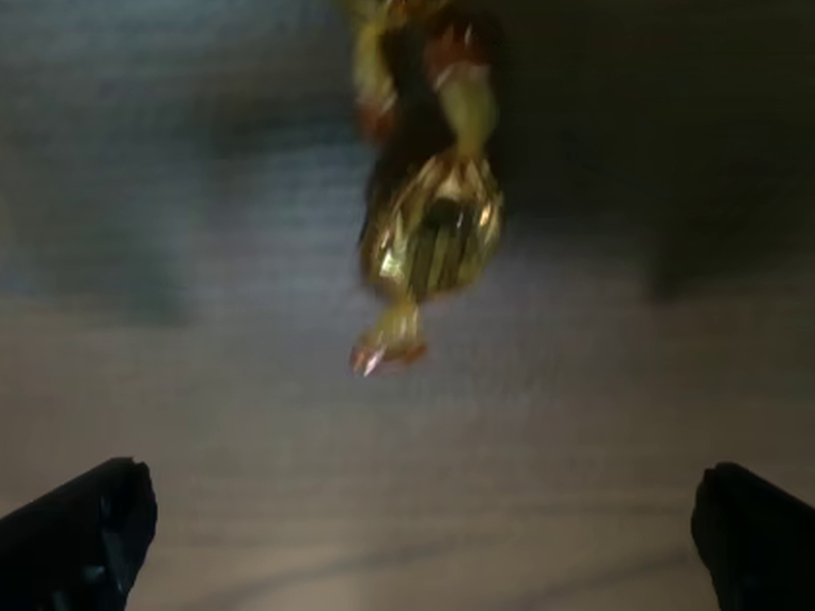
Find the gripper displacement, left-right and up-down in the camera view, that aligns it with the gold foil-wrapped candy near (428, 203). Answer in cm. Positive means right and up.
[-0.1, 3.7]
remaining end effector advance to the gold foil-wrapped candy near (428, 203) (cm)?
1.7
